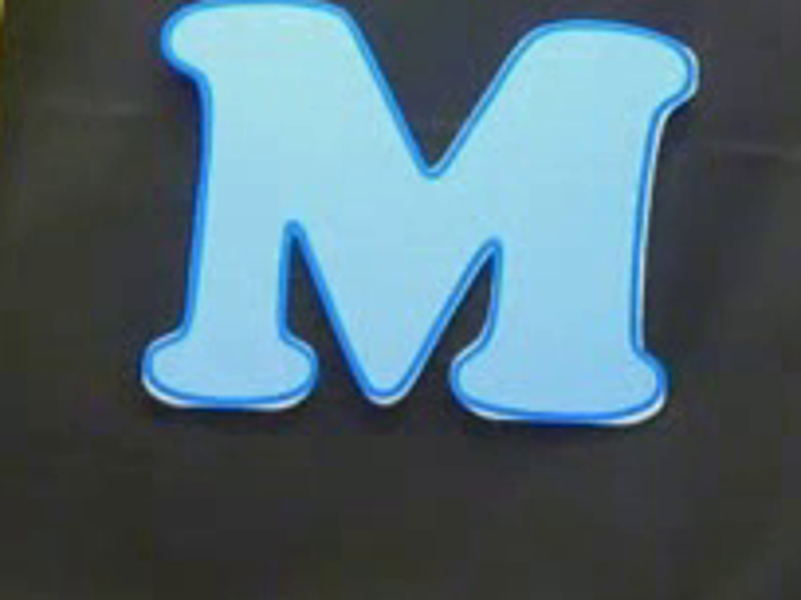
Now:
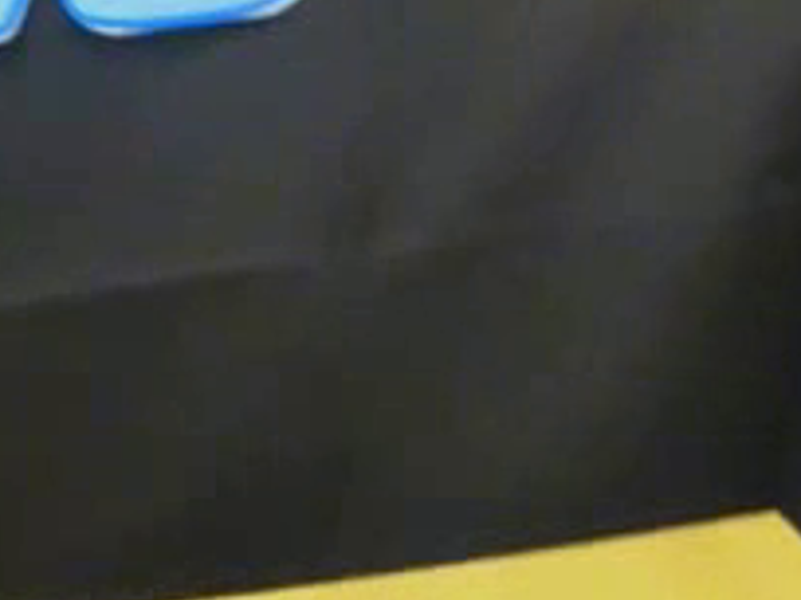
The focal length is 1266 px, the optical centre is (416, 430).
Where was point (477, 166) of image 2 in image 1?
[777, 580]
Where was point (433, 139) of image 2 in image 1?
[747, 552]
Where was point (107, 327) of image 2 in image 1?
out of view
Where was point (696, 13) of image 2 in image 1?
out of view
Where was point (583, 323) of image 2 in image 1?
out of view
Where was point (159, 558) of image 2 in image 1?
out of view
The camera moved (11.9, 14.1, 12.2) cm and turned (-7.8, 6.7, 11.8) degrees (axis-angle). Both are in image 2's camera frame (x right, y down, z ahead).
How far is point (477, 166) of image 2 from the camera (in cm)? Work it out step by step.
Same point in image 1: (777, 580)
Lens distortion: too large to triangulate
Depth ~ 75.8 cm
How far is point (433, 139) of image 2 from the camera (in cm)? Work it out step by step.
Same point in image 1: (747, 552)
Lens distortion: too large to triangulate
Depth ~ 74.9 cm
